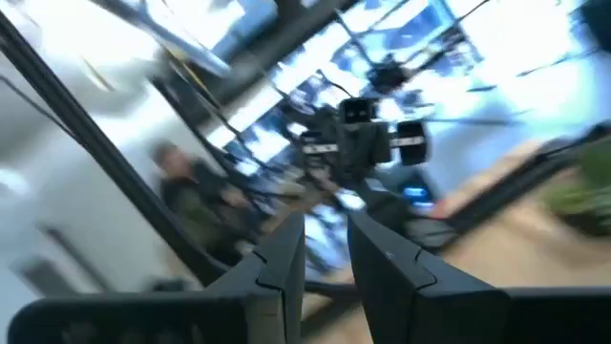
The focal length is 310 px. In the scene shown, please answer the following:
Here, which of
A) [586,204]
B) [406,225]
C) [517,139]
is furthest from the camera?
[517,139]

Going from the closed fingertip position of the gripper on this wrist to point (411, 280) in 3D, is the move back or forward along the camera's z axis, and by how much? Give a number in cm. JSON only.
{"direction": "back", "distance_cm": 4.7}

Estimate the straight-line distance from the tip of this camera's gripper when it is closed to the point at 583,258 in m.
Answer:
0.487

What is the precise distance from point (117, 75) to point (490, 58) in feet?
14.693

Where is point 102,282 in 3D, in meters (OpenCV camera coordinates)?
(-2.414, 1.348, 3.693)

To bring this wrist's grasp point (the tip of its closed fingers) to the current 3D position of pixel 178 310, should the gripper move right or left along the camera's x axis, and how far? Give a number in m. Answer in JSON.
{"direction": "left", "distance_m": 0.024}

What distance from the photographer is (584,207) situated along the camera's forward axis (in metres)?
0.403

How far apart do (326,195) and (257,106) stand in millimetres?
2791

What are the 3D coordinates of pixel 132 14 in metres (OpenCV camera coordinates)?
(-1.561, -1.412, 2.800)

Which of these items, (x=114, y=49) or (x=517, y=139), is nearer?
(x=517, y=139)

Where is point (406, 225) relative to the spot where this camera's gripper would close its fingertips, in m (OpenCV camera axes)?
(0.193, 0.092, 0.506)

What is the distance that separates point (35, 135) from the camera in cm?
351.9

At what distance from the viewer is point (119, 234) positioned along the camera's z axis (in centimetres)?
368.2

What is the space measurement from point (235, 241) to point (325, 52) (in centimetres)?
312.5

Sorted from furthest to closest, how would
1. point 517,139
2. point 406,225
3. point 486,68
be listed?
point 486,68, point 517,139, point 406,225

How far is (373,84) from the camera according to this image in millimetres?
4100

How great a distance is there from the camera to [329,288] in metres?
0.630

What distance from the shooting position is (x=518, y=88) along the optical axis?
137.69 inches

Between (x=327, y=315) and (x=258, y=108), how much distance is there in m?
3.751

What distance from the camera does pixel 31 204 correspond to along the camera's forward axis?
3572 mm

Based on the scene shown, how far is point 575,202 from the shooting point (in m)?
0.413

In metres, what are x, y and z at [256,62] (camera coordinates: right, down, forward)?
(-0.631, -1.429, 4.132)

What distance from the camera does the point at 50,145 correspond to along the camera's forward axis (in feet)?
11.734

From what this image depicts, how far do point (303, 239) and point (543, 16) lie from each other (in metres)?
5.144

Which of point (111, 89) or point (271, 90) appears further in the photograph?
point (271, 90)

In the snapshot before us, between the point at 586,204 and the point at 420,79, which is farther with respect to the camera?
the point at 420,79

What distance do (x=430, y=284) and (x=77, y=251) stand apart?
4.606m
